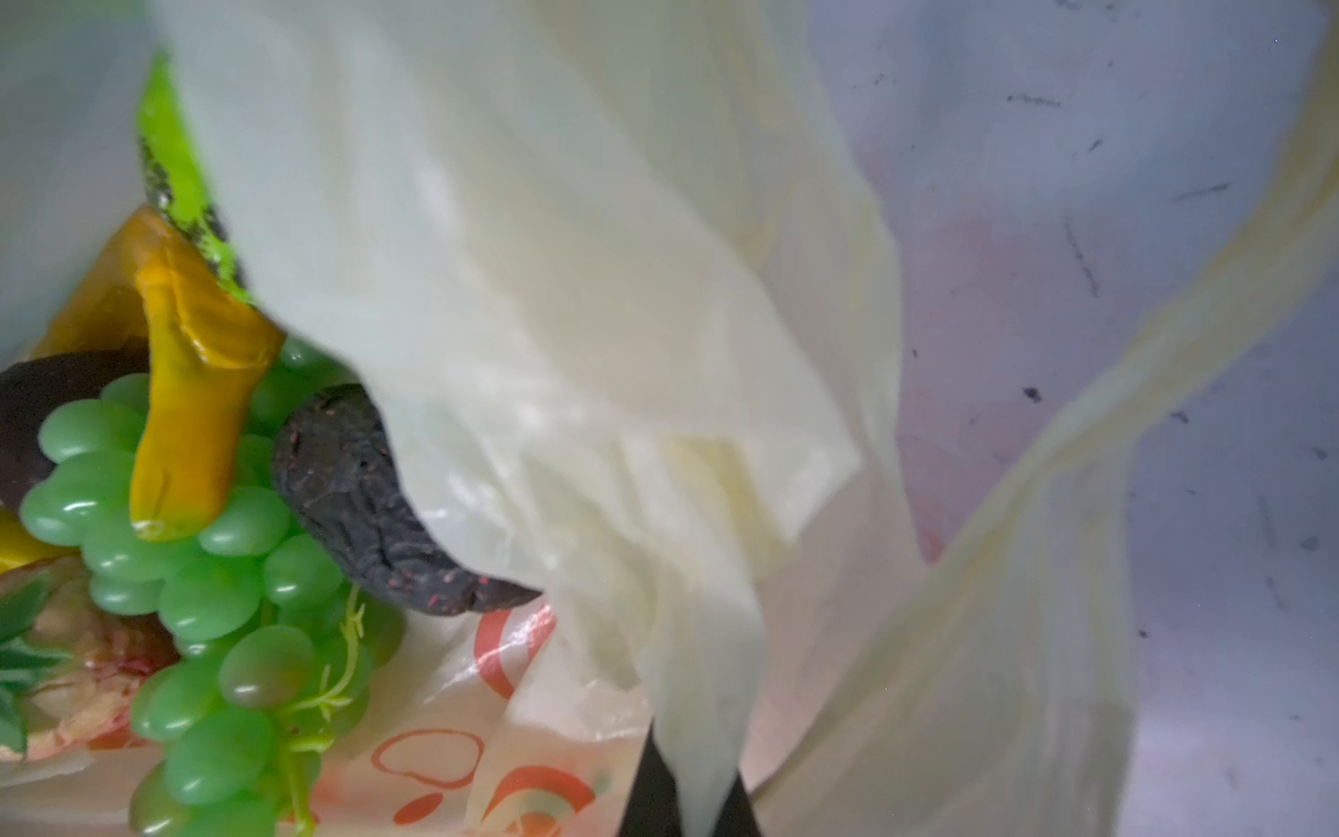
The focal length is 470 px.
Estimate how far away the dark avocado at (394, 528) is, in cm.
10.9
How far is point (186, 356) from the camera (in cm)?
11.2
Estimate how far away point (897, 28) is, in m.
0.122
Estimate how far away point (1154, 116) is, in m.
0.106
